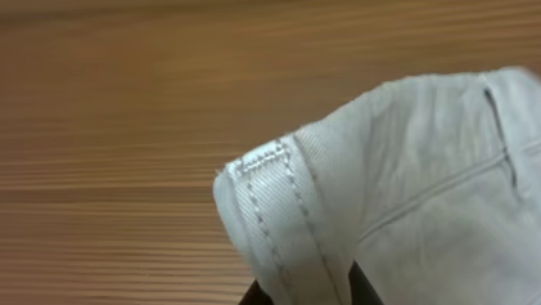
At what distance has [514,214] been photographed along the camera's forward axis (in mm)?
244

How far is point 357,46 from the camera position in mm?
307

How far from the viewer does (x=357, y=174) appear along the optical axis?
0.26 metres

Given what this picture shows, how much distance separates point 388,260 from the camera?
24.8 centimetres

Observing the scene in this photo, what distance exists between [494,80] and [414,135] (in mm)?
71

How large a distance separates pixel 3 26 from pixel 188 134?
0.23 metres

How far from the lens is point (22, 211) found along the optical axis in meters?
0.32

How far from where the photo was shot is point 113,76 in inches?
13.59

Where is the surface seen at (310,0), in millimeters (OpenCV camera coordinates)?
(33, -125, 333)

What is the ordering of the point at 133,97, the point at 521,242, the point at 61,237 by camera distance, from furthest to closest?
the point at 133,97
the point at 61,237
the point at 521,242

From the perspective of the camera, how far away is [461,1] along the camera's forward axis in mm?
303

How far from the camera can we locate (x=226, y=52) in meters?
0.33

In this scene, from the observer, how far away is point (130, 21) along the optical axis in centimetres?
36.4

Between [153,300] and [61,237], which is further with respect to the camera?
[61,237]

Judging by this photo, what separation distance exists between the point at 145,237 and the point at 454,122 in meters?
0.22

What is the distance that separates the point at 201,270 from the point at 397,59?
0.650 feet

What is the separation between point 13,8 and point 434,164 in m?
0.38

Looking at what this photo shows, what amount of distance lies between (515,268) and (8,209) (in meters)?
0.34

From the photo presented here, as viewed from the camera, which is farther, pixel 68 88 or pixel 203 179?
pixel 68 88

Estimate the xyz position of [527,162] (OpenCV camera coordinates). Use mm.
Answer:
(163, 7, 249)

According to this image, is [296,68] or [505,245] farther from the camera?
[296,68]

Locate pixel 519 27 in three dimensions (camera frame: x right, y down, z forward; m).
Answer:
(0.184, -0.092, 0.284)

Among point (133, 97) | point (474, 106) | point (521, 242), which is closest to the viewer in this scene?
point (521, 242)
